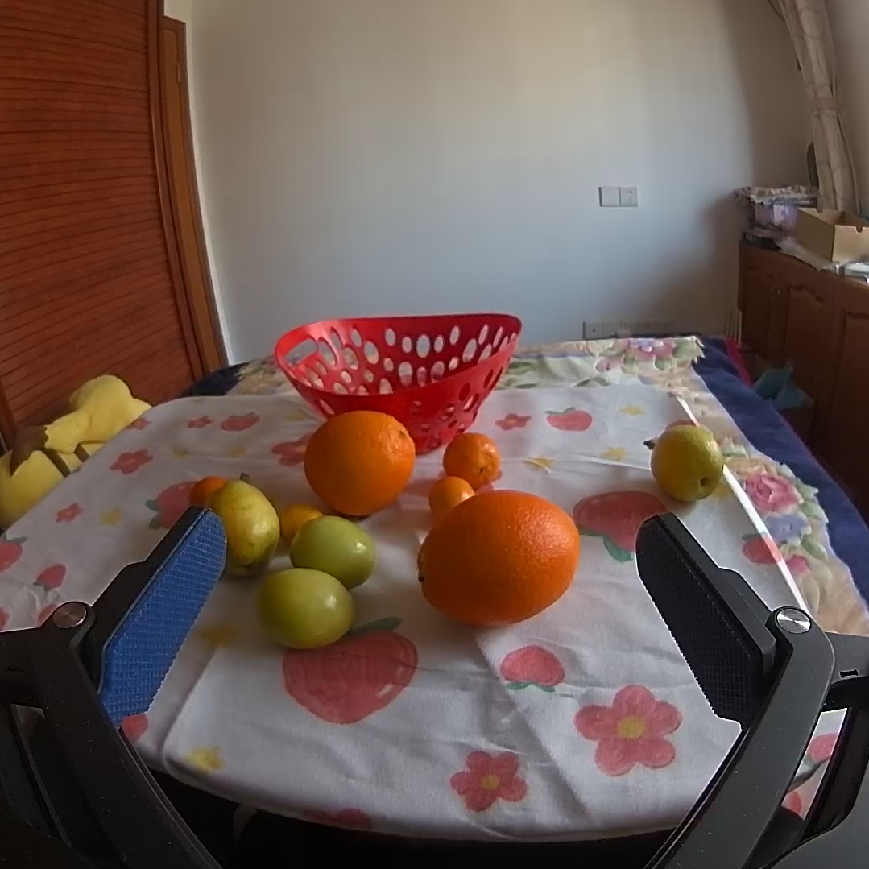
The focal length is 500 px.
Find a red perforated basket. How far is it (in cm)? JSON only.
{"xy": [400, 358], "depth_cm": 59.4}
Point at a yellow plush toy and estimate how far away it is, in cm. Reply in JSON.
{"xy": [58, 445], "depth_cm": 61.1}
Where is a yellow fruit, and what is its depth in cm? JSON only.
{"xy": [686, 463], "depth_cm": 33.1}
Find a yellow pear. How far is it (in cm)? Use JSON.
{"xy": [246, 522], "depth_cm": 30.4}
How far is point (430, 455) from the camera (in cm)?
46.2
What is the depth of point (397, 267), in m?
2.209
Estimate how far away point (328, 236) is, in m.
2.196
